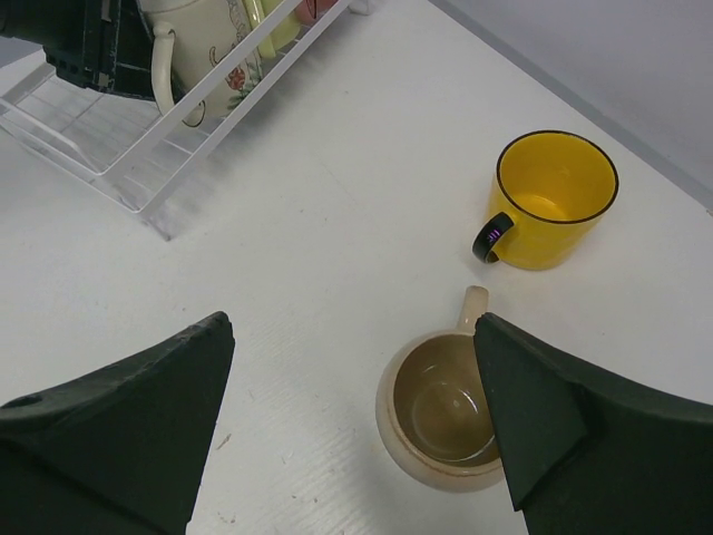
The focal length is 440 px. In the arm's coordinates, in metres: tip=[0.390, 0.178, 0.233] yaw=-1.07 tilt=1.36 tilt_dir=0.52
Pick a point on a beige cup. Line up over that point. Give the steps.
Beige cup: at (435, 424)
Spot straight below the gripper: (376, 401)
Gap right in the picture ≈ 0.041 m
Gap up in the picture ≈ -0.006 m
Picture right, in the arm's axes = (cos(yaw), sin(yaw)) = (cos(-1.07), sin(-1.07)) = (0.480, -0.877)
Picture up, in the arm's axes = (-sin(yaw), cos(yaw)) = (0.877, 0.480)
Move = gap right × picture right + gap up × picture up = 0.041 × (0.480, -0.877) + (-0.006) × (0.877, 0.480) = (0.014, -0.039) m
New position = tip + move = (0.390, 0.178) + (0.014, -0.039) = (0.404, 0.139) m
Length of the move = √(0.014² + (-0.039)²) = 0.041 m
Lined up already (within 0.02 m)? 0.041 ≥ 0.02, so no
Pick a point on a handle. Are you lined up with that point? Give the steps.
Handle: at (501, 223)
Spot straight below the gripper: (376, 401)
Gap right in the picture ≈ 0.095 m
Gap up in the picture ≈ 0.126 m
Picture right, in the arm's axes = (cos(yaw), sin(yaw)) = (cos(-1.07), sin(-1.07)) = (0.480, -0.877)
Picture up, in the arm's axes = (-sin(yaw), cos(yaw)) = (0.877, 0.480)
Move = gap right × picture right + gap up × picture up = 0.095 × (0.480, -0.877) + 0.126 × (0.877, 0.480) = (0.156, -0.023) m
New position = tip + move = (0.390, 0.178) + (0.156, -0.023) = (0.546, 0.155) m
Length of the move = √(0.156² + (-0.023)²) = 0.158 m
Lined up (within 0.02 m)? 0.158 ≥ 0.02, so no
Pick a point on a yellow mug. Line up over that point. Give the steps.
Yellow mug: at (555, 184)
Spot straight below the gripper: (376, 401)
Gap right in the picture ≈ 0.158 m
Gap up in the picture ≈ 0.189 m
Picture right, in the arm's axes = (cos(yaw), sin(yaw)) = (cos(-1.07), sin(-1.07)) = (0.480, -0.877)
Picture up, in the arm's axes = (-sin(yaw), cos(yaw)) = (0.877, 0.480)
Move = gap right × picture right + gap up × picture up = 0.158 × (0.480, -0.877) + 0.189 × (0.877, 0.480) = (0.242, -0.048) m
New position = tip + move = (0.390, 0.178) + (0.242, -0.048) = (0.632, 0.130) m
Length of the move = √(0.242² + (-0.048)²) = 0.247 m
Lined up already (within 0.02 m)? 0.247 ≥ 0.02, so no
